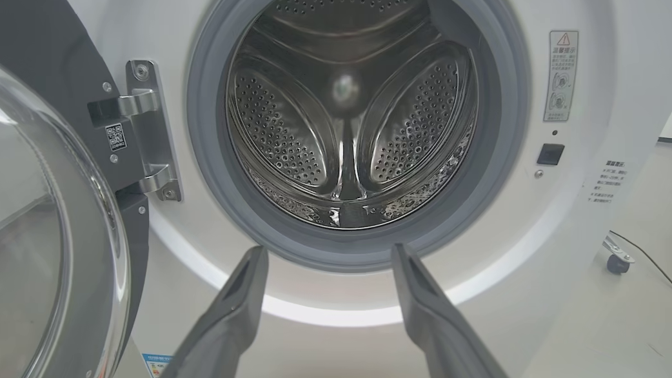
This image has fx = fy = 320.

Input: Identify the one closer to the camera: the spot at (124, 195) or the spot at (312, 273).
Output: The spot at (124, 195).
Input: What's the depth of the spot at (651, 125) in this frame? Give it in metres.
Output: Approx. 0.313 m.
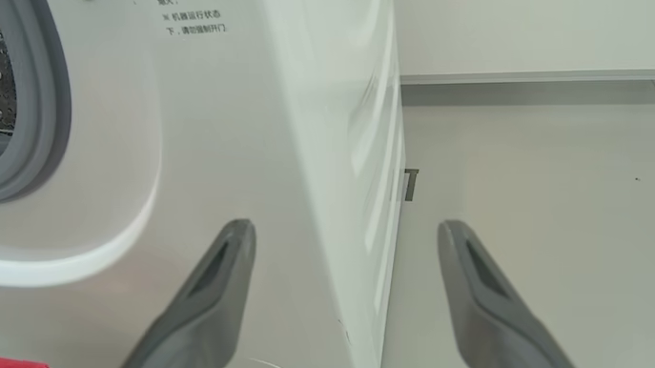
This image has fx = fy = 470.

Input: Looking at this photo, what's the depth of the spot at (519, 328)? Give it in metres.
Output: Approx. 0.082 m.
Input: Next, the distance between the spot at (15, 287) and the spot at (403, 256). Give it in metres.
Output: Approx. 0.487 m.
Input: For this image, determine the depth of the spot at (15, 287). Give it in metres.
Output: Approx. 0.415 m.
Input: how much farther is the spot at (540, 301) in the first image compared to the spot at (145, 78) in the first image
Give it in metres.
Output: Approx. 0.106 m.
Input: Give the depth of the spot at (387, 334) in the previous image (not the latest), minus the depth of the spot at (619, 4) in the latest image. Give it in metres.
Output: -0.338 m.
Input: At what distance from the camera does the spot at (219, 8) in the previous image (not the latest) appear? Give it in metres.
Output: Approx. 0.275 m.
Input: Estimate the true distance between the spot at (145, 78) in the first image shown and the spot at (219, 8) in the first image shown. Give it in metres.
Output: Approx. 0.096 m.
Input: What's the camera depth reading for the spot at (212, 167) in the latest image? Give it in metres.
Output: Approx. 0.284 m.
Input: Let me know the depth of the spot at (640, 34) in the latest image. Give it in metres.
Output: Approx. 0.814 m.
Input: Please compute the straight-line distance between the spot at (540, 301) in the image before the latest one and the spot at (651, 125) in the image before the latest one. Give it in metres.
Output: Approx. 0.232 m.
